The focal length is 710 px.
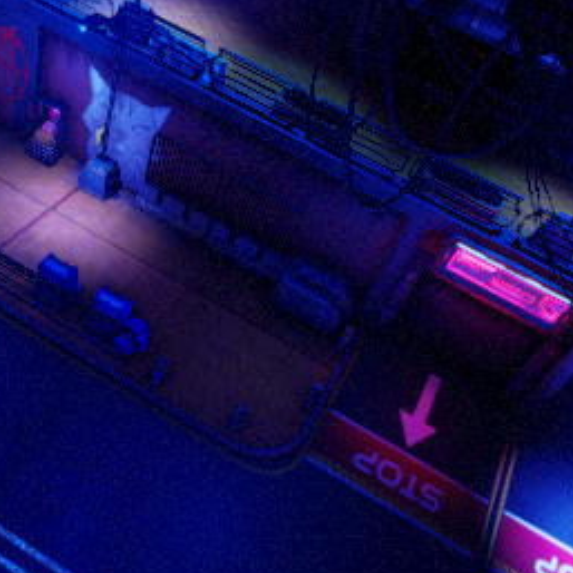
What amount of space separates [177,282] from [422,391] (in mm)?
7799

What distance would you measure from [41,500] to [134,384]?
3.77 meters

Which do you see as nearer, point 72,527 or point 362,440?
point 72,527

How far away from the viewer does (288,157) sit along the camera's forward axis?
65.4ft

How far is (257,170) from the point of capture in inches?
810

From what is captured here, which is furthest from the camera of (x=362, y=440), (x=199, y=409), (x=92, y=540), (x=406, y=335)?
(x=406, y=335)

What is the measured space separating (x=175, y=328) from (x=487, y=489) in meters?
9.35

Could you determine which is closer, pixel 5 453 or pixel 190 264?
pixel 5 453

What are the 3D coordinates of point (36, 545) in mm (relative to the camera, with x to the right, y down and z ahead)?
(-5309, 5466, 14479)

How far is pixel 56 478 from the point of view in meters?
15.6

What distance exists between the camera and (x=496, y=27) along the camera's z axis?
451 inches

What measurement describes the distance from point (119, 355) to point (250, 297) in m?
4.66

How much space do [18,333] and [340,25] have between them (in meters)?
14.9

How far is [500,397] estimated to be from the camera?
21.9m

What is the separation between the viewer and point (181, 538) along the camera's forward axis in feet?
51.3

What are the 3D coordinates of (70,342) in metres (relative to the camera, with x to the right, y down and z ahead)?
(-5.69, 1.47, 18.05)

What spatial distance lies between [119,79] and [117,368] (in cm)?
866

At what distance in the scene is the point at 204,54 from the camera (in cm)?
1908

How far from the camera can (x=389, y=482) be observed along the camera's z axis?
1846 cm

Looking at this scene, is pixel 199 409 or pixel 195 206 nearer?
pixel 199 409

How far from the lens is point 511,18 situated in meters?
7.09

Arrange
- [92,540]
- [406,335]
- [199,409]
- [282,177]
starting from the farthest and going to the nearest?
[406,335], [282,177], [199,409], [92,540]

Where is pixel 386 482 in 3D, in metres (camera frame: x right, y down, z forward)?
(2.46, 5.04, 18.44)
